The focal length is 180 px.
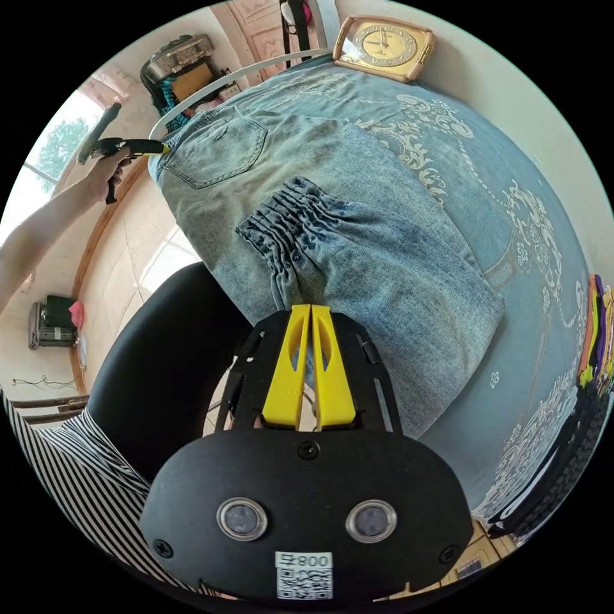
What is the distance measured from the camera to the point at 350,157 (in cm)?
23.2

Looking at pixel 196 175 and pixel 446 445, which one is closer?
pixel 446 445

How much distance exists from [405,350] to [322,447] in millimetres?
179

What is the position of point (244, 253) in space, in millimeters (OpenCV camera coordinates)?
(-93, -83, 235)

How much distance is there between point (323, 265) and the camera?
20.8 centimetres

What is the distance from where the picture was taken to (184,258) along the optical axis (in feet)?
3.348

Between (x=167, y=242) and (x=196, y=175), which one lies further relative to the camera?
(x=167, y=242)

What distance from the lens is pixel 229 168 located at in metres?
0.263

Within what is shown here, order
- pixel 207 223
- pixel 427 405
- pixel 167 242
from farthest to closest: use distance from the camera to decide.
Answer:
pixel 167 242 > pixel 207 223 > pixel 427 405

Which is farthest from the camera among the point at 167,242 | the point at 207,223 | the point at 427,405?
the point at 167,242

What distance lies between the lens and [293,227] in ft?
0.703

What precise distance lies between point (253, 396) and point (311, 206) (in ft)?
0.754

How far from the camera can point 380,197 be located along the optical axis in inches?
8.60

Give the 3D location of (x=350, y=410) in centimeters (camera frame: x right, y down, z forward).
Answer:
(1.5, 3.7, 6.2)

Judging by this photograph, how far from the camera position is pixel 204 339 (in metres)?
0.248

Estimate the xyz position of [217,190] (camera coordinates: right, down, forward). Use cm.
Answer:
(-16.9, -22.3, 25.8)

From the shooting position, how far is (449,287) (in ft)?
0.633

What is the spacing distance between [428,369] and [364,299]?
0.118 m

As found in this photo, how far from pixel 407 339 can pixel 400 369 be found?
3.6 centimetres

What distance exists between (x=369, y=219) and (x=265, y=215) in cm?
13.7

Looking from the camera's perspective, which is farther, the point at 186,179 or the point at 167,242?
the point at 167,242

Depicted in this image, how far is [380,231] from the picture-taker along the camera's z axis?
0.667 feet

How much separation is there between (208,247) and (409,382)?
33.5 cm
